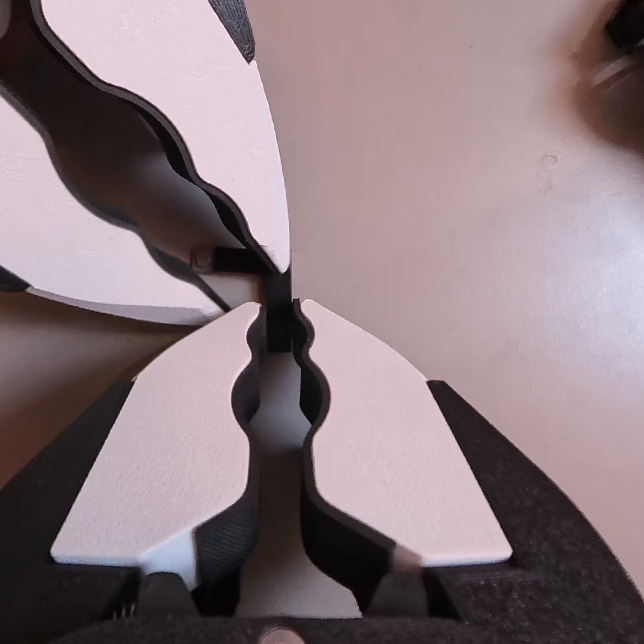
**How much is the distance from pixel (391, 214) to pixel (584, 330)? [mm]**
about 70 mm

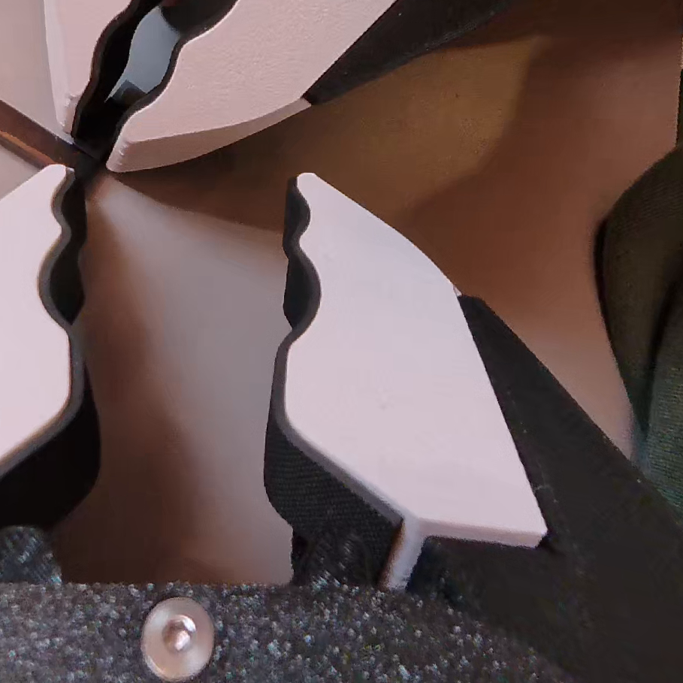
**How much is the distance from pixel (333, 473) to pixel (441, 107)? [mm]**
about 147 mm

